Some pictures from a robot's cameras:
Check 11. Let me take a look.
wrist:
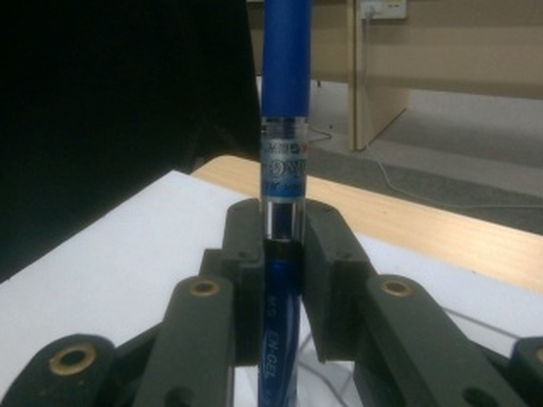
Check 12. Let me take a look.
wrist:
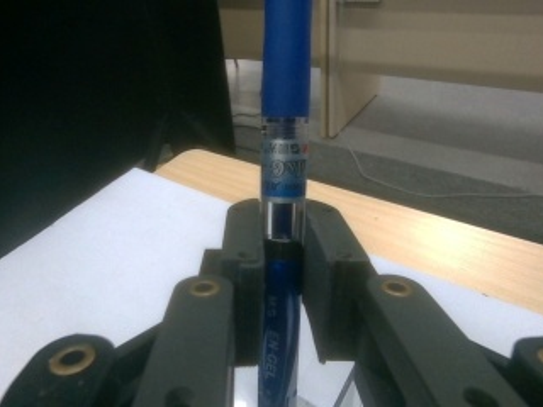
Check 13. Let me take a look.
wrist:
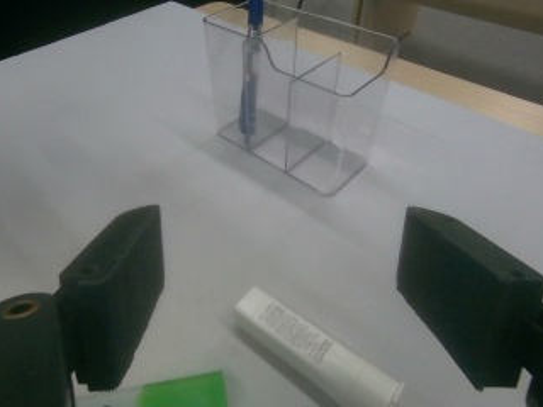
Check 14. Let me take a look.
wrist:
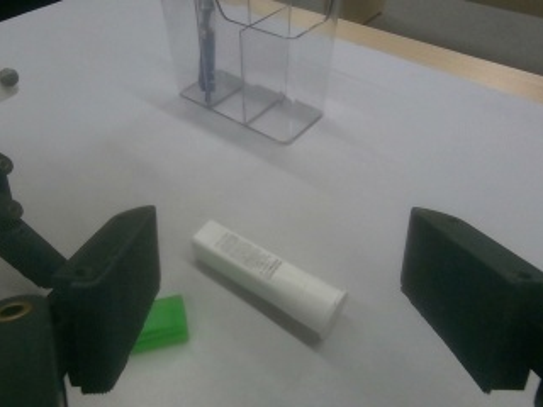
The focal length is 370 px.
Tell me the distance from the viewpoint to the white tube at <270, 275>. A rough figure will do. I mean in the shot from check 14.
Depth: 191 millimetres.

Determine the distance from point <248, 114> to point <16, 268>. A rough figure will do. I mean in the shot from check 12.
Estimated: 1801 millimetres.

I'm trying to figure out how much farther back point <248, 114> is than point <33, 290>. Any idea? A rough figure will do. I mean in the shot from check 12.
Depth difference is 1732 millimetres.

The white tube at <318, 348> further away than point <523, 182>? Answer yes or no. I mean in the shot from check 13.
No.

